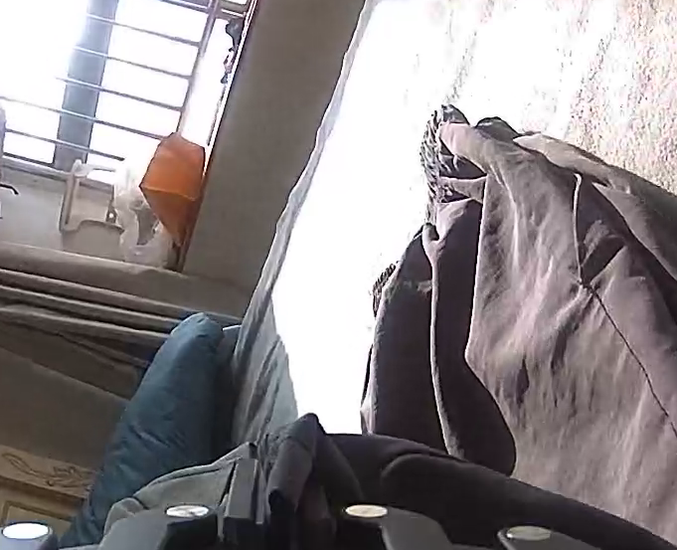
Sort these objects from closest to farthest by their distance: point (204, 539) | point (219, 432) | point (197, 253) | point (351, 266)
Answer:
point (204, 539)
point (351, 266)
point (219, 432)
point (197, 253)

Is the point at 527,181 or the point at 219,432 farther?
the point at 219,432

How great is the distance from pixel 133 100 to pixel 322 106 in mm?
984

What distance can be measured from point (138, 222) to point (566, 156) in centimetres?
203.5

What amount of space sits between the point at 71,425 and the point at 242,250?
67.7 centimetres

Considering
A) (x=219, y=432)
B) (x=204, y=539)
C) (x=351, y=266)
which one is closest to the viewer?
(x=204, y=539)

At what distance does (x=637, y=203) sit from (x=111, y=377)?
189.8 cm

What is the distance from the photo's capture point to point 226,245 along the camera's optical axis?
203.3cm

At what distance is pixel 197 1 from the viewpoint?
2229mm

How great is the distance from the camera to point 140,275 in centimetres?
200.5

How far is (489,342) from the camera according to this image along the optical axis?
319 mm

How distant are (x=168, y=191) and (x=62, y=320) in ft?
1.500

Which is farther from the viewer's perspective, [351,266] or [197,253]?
[197,253]

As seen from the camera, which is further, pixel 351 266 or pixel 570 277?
pixel 351 266

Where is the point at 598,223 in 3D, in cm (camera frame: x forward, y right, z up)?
(25.8, 9.5, 1.9)

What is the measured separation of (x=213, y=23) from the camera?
2.260 m

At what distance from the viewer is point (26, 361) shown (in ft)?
6.536

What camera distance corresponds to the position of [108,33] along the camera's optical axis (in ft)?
7.595

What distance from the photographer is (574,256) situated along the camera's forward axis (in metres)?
0.269

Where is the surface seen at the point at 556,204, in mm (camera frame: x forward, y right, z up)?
(290, 88, 29)

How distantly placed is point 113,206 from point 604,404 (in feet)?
7.746

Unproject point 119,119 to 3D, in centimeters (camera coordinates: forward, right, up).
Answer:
(251.1, -76.4, 55.5)

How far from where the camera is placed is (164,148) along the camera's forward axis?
6.738ft
